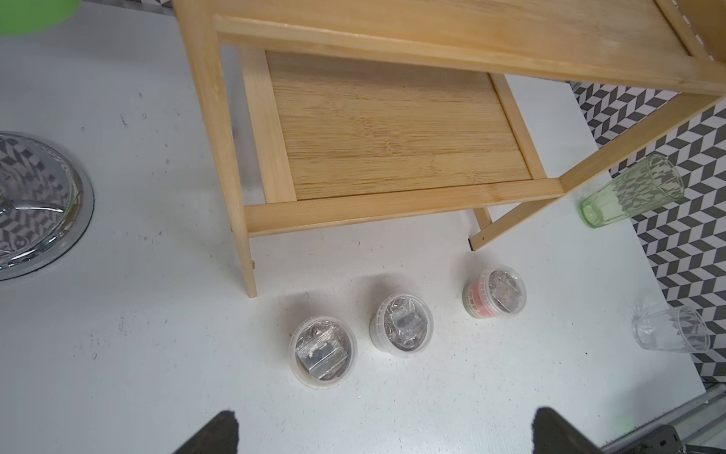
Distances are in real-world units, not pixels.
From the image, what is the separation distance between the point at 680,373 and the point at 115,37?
1.065 meters

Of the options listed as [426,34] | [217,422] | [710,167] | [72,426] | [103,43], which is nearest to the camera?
[217,422]

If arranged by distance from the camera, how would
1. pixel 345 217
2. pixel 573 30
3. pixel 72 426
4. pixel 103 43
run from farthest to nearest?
pixel 103 43, pixel 72 426, pixel 345 217, pixel 573 30

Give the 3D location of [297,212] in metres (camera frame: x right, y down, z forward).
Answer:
(-0.050, -0.009, 0.233)

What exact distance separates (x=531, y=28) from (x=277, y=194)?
0.184 m

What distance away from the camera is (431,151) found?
30.6cm

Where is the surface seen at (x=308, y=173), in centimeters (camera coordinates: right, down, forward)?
(-4.4, -4.0, 25.2)

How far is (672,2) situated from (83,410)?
584 mm

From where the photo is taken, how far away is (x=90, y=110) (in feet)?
1.277

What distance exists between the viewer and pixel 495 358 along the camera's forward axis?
431 mm

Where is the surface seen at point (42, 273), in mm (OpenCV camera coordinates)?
(-327, 45, 311)

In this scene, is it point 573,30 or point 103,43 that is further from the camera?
point 103,43

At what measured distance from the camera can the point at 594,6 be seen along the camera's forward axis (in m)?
0.193

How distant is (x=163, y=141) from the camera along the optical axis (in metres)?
0.402

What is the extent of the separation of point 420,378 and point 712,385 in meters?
0.631

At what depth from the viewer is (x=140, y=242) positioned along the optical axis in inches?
13.73

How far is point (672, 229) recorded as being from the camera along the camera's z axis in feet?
2.018

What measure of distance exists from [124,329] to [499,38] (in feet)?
1.310

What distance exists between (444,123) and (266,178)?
19.8 cm

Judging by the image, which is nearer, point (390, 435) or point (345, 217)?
point (345, 217)

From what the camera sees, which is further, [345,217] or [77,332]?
[77,332]

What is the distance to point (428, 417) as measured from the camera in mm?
370

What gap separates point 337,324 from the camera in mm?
321
